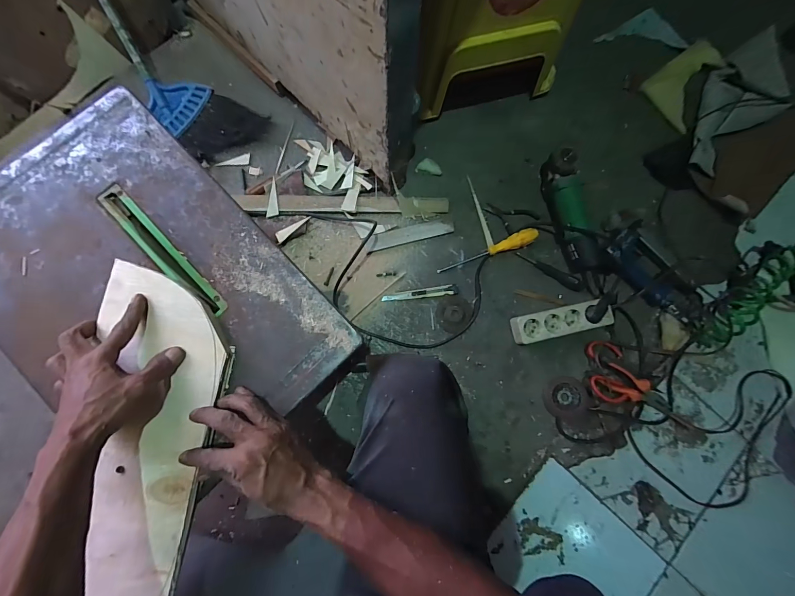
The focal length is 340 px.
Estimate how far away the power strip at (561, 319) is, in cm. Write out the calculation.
Opposite edges: (512, 332), (612, 310)
Physical size across the view ≈ 21.1 cm
Size in the image = √((612 − 512)² + (332 − 310)²) = 102 px
Distance = focal length × physical size ÷ size in the image = 340 × 21.1 ÷ 102 = 70.3 cm
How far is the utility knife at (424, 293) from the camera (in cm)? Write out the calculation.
Opposite edges: (381, 298), (458, 288)
Physical size across the view ≈ 15.8 cm
Size in the image = √((458 − 381)² + (298 − 288)²) = 78 px
Distance = focal length × physical size ÷ size in the image = 340 × 15.8 ÷ 78 = 68.9 cm
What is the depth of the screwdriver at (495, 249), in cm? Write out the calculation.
Opposite edges: (438, 273), (533, 227)
Physical size across the view ≈ 22.2 cm
Size in the image = √((533 − 438)² + (273 − 227)²) = 106 px
Distance = focal length × physical size ÷ size in the image = 340 × 22.2 ÷ 106 = 71.2 cm
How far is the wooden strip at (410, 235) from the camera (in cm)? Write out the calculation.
Opposite edges: (366, 245), (452, 224)
Physical size across the view ≈ 18.4 cm
Size in the image = √((452 − 366)² + (245 − 224)²) = 89 px
Distance = focal length × physical size ÷ size in the image = 340 × 18.4 ÷ 89 = 70.3 cm
